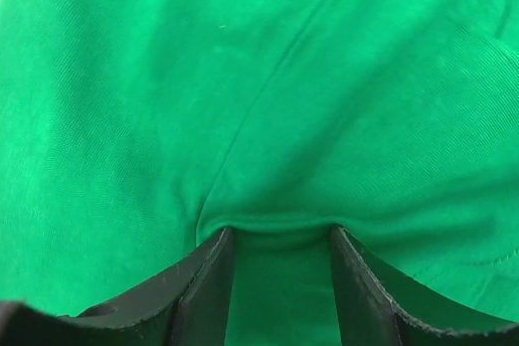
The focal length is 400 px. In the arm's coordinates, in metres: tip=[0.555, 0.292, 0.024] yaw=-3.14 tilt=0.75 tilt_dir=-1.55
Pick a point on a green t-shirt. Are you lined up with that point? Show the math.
Green t-shirt: at (395, 89)
Where the gripper would land if it went straight down: (281, 232)
Error right in the picture ≈ 0.039 m
Error up in the picture ≈ 0.052 m
Picture right, in the arm's axes = (cos(yaw), sin(yaw)) = (cos(-3.14), sin(-3.14)) = (-1.000, -0.002)
Picture up, in the arm's axes = (-sin(yaw), cos(yaw)) = (0.002, -1.000)
Move = error right × picture right + error up × picture up = 0.039 × (-1.000, -0.002) + 0.052 × (0.002, -1.000) = (-0.039, -0.052) m
Goal = tip + move = (0.555, 0.292) + (-0.039, -0.052) = (0.516, 0.240) m
Length of the move = √((-0.039)² + (-0.052)²) = 0.065 m
Lined up (within 0.02 m)? 0.065 ≥ 0.02, so no
